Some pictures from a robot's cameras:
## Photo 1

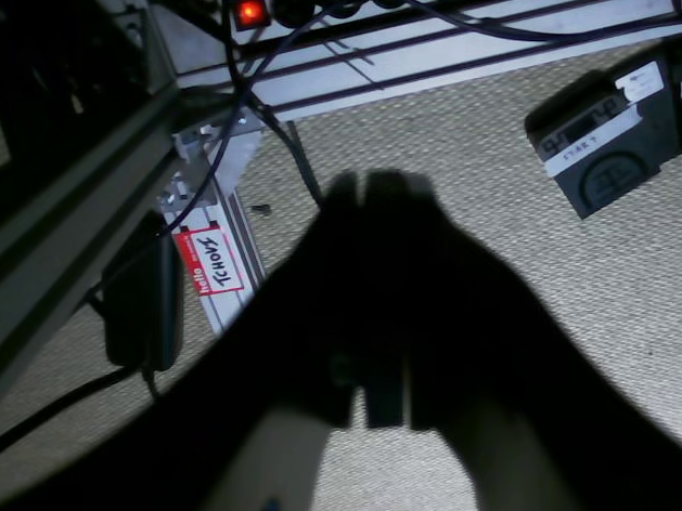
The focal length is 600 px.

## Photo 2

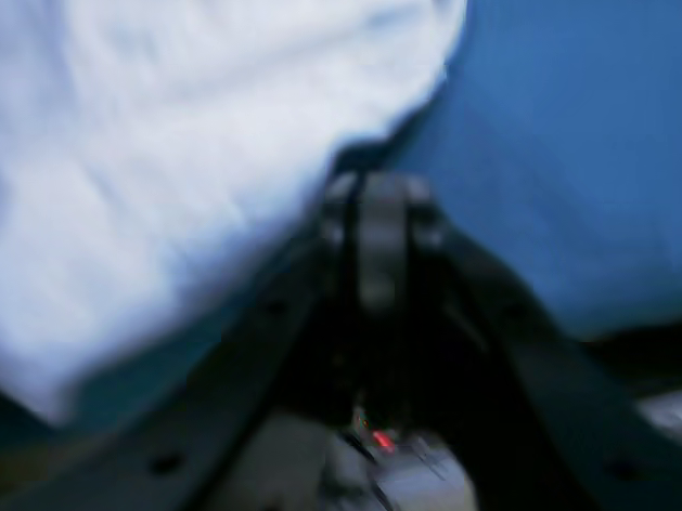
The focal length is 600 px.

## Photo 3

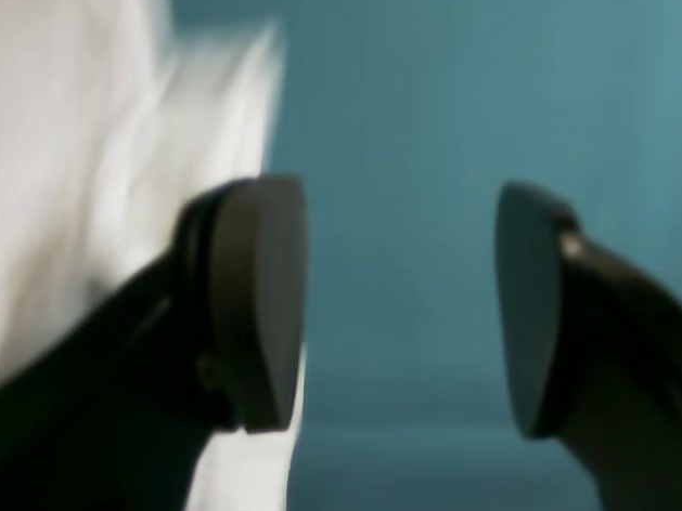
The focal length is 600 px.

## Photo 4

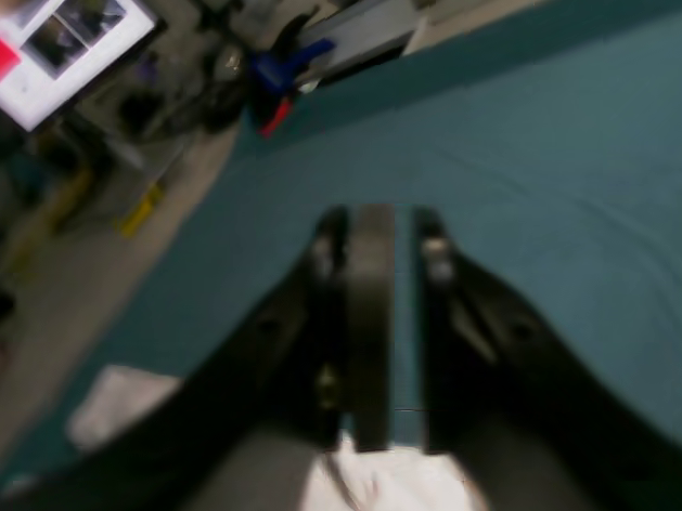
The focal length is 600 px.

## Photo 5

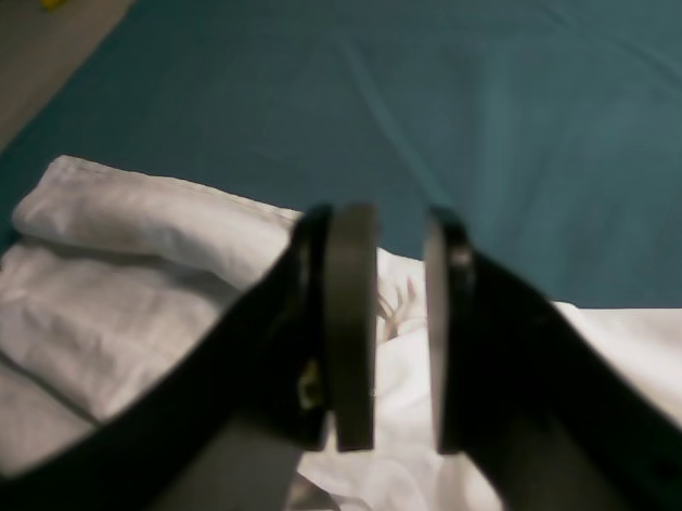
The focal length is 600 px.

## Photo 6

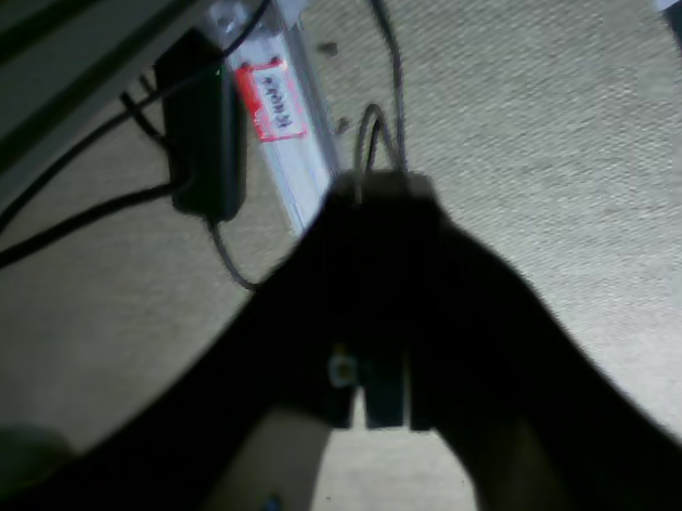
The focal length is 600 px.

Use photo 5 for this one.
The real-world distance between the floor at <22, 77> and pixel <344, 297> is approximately 29 inches.
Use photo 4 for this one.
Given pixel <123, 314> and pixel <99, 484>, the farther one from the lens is pixel <123, 314>.
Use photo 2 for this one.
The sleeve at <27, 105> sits 13 inches from the camera.
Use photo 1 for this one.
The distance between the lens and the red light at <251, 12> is 20 inches.
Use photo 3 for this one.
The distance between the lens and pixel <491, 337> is 9 inches.
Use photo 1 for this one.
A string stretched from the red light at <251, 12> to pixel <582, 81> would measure 12 inches.
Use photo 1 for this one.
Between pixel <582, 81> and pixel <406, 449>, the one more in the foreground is pixel <582, 81>.
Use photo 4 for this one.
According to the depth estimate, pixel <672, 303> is 11 inches from the camera.
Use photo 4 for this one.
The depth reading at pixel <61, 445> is 23 inches.
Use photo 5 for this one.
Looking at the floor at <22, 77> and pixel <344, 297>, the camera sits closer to pixel <344, 297>.
